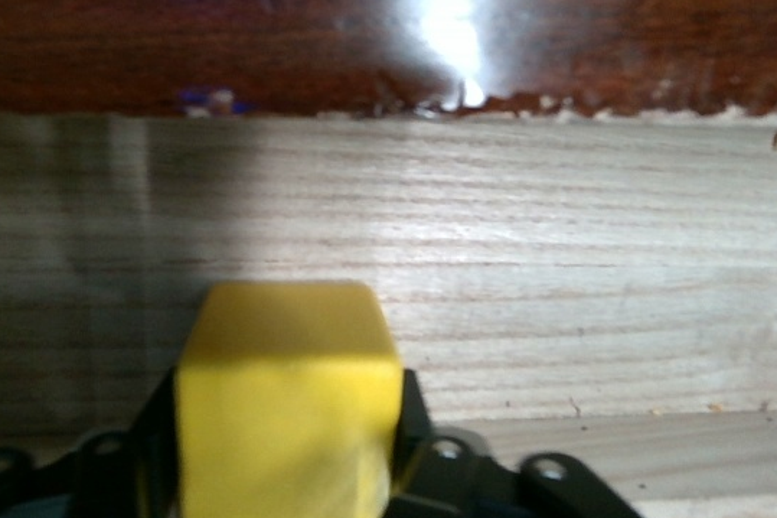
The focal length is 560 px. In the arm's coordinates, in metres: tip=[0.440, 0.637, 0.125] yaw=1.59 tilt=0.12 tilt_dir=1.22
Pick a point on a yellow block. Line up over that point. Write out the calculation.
Yellow block: pixel (289, 404)
Where the gripper would land: (296, 398)
Error right in the picture ≈ -0.004 m
Error up in the picture ≈ 0.019 m
Picture right, in the arm's axes = (cos(yaw), sin(yaw)) = (cos(1.59), sin(1.59)) = (-0.019, 1.000)
Picture up, in the arm's axes = (-sin(yaw), cos(yaw)) = (-1.000, -0.019)
Move = error right × picture right + error up × picture up = -0.004 × (-0.019, 1.000) + 0.019 × (-1.000, -0.019) = (-0.019, -0.004) m
Target = tip + move = (0.440, 0.637) + (-0.019, -0.004) = (0.421, 0.633) m
Length of the move = √((-0.019)² + (-0.004)²) = 0.019 m
Lined up already (within 0.02 m)? 0.019 < 0.02, so yes
